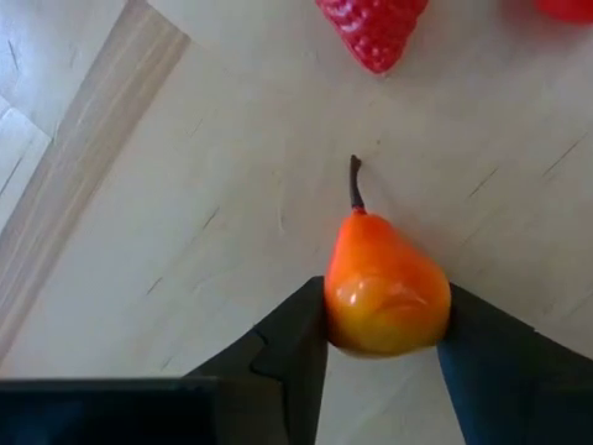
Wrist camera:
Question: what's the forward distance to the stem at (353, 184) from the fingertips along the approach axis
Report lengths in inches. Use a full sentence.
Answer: Ignoring sideways offset, the stem at (353, 184) is ahead of the fingertips along the gripper's pointing direction by 0.4 in.

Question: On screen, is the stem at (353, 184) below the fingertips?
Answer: No.

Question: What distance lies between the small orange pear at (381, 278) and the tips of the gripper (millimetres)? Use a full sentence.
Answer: From the fingertips, the distance to the small orange pear at (381, 278) comes to 25 mm.

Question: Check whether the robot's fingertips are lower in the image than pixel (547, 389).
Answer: No.

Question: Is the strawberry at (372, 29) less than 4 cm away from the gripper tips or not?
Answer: No.

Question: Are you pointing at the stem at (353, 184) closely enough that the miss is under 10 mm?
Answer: No.

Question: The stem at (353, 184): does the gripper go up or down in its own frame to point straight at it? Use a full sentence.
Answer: In the gripper's own frame, pointing straight at the stem at (353, 184) requires the gripper to move up.

